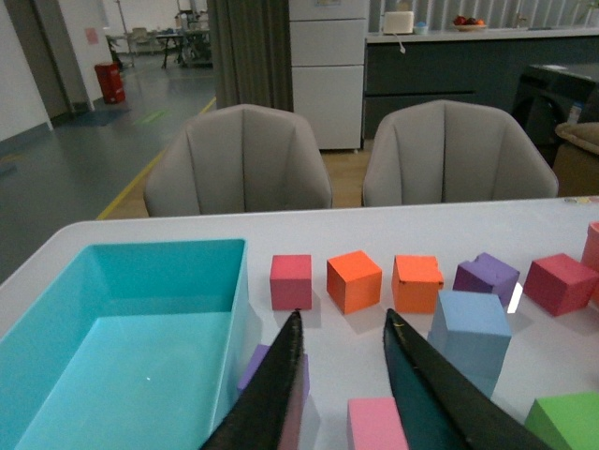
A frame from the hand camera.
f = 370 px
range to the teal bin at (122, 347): 20.0 in.
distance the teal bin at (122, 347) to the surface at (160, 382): 3.5 in.
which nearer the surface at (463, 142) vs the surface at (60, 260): The surface at (60, 260).
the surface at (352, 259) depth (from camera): 22.0 in.
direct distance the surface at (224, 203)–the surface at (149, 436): 28.5 in.
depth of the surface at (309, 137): 38.7 in.
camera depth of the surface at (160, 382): 18.1 in.
